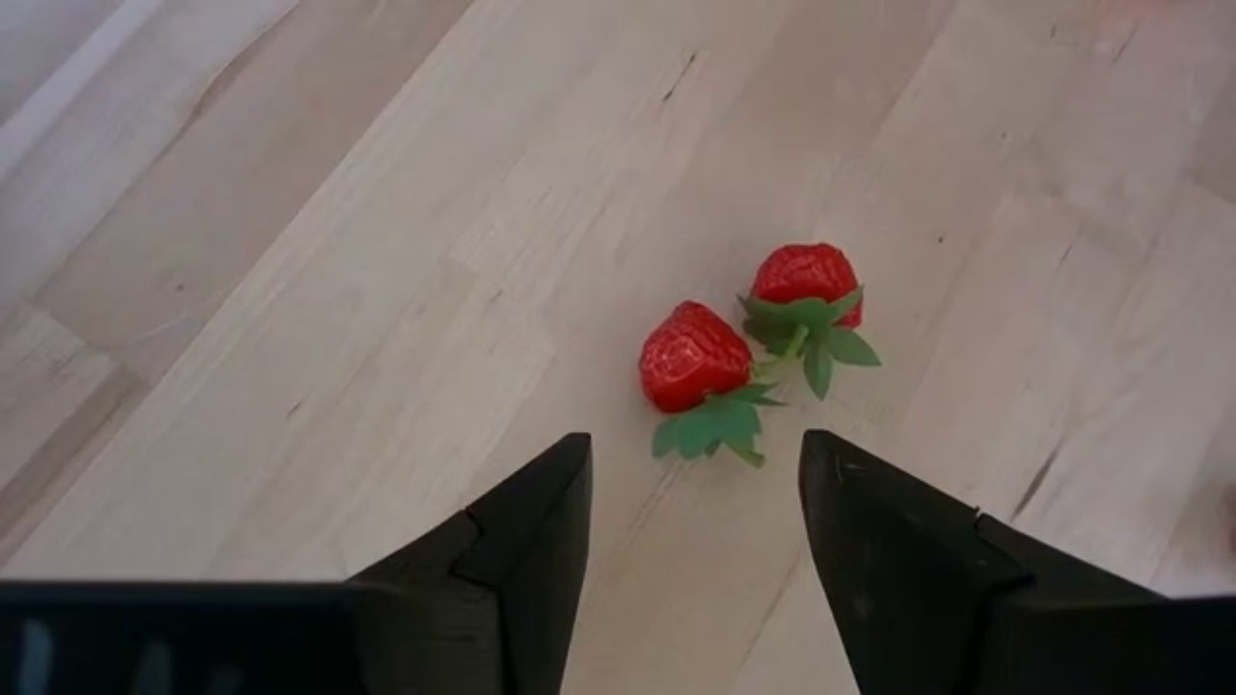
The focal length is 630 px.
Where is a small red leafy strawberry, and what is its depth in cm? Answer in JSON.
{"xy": [702, 389], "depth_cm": 16.6}
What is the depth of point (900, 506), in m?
0.075
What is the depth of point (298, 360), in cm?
18.2
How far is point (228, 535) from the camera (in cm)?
17.2
